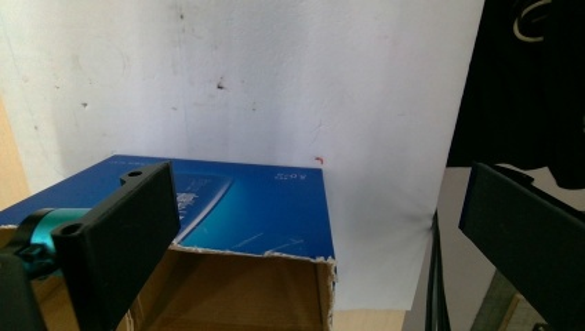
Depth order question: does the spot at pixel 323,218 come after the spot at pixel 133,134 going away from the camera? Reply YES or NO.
NO
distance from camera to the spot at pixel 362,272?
The spot at pixel 362,272 is at a depth of 0.401 m.
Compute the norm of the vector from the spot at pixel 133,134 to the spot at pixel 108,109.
The spot at pixel 133,134 and the spot at pixel 108,109 are 0.036 m apart.
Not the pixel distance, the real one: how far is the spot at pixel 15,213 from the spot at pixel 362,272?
The spot at pixel 15,213 and the spot at pixel 362,272 are 0.365 m apart.
